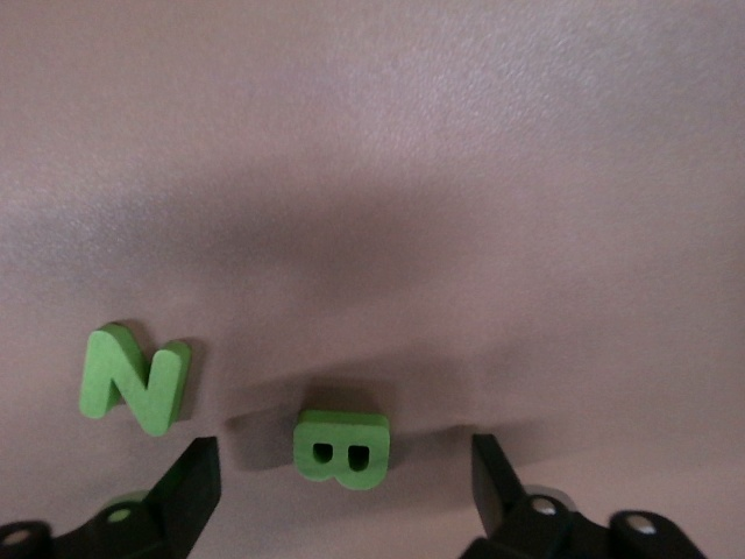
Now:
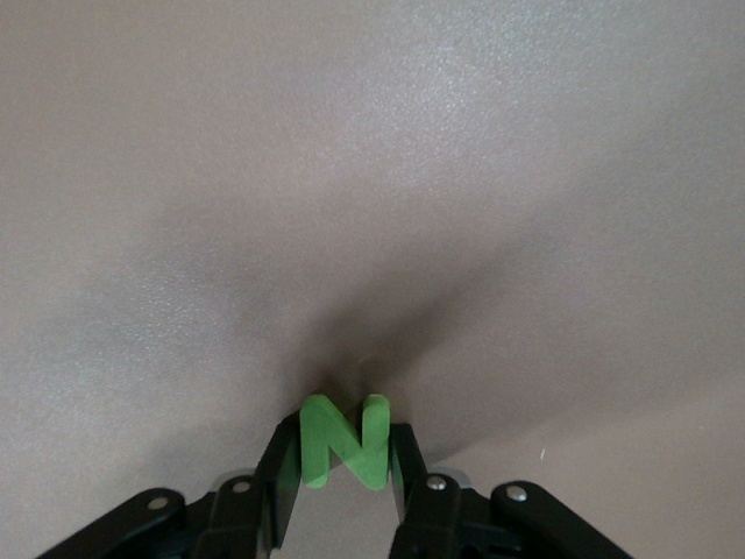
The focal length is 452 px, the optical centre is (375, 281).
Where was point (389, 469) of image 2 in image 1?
[170, 418]
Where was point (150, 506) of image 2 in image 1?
on the gripper
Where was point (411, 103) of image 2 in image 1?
[300, 50]
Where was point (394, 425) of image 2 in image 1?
[187, 376]
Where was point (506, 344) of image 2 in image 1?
[325, 333]
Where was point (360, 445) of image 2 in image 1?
[145, 386]
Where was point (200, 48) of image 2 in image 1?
out of view
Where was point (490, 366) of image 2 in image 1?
[302, 350]
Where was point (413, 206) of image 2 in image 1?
[270, 161]
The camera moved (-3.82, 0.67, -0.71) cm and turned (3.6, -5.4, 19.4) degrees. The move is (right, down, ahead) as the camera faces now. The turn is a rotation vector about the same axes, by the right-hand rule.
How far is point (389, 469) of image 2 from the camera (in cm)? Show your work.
Match in image 1: (170, 418)
Lens distortion: small
With the camera's turn undone = (170, 418) rotated by (-3.6, 5.4, -19.4) degrees = (275, 498)
Disparity in x = 275 - 389 = -114 px
Pixels from centre = 275 - 375 = -100 px
Depth = (focal length * move right - pixels from centre * move ahead) / disparity = (452 * (-3.82) - (-100) * (-0.71)) / (-114) = (-1726.64 - 71) / (-114) = -1797.64 / (-114) = 15.8 cm
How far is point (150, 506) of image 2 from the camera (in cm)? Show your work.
Match in image 1: it moves with the camera, so can't triangulate
Estimated depth ~ 10.5 cm
